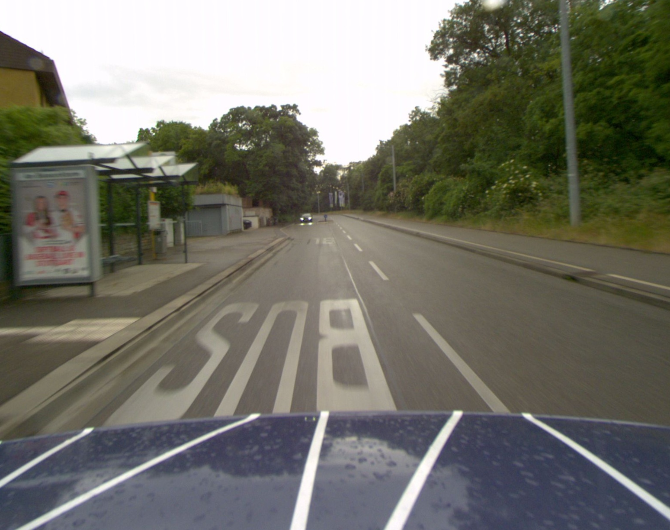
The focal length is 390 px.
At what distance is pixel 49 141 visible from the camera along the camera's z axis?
1007 cm

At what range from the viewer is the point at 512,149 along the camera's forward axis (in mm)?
23628

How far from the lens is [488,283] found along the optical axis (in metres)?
8.54

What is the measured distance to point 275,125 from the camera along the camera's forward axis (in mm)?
52480

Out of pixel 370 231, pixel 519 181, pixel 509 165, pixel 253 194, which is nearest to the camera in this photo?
pixel 519 181

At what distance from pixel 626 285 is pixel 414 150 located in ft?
154

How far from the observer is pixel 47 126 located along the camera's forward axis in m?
10.6

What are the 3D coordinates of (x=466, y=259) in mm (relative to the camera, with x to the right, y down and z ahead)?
(3931, -204, 12001)

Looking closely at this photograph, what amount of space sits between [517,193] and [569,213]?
369 centimetres

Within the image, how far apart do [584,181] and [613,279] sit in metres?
10.9

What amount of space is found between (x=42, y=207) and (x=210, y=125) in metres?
53.9

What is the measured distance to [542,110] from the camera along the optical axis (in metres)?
20.2

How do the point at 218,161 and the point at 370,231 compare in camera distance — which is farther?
the point at 218,161

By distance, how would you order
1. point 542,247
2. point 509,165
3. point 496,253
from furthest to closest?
point 509,165 → point 542,247 → point 496,253

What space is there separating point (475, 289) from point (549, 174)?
1682cm

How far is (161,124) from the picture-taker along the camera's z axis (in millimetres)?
69817

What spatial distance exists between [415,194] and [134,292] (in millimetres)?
29779

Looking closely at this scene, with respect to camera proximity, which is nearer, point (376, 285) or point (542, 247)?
point (376, 285)

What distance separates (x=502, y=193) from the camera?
68.1 feet

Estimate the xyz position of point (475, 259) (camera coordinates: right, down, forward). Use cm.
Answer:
(417, -21, 1194)

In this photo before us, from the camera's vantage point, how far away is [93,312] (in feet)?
20.5

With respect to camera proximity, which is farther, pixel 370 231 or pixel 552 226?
pixel 370 231

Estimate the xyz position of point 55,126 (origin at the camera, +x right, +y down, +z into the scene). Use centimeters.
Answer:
(-825, -406, 1098)
